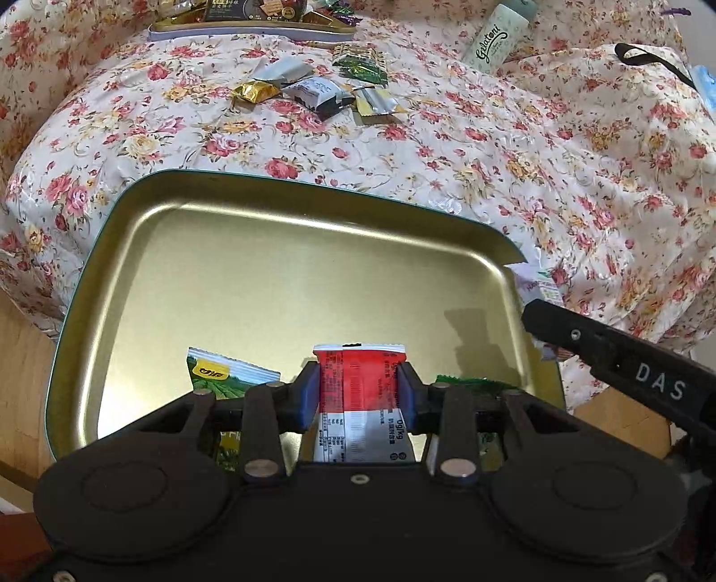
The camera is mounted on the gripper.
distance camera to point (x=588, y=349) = 115 mm
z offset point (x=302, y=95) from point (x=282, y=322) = 74 mm
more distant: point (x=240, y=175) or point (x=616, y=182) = point (x=616, y=182)
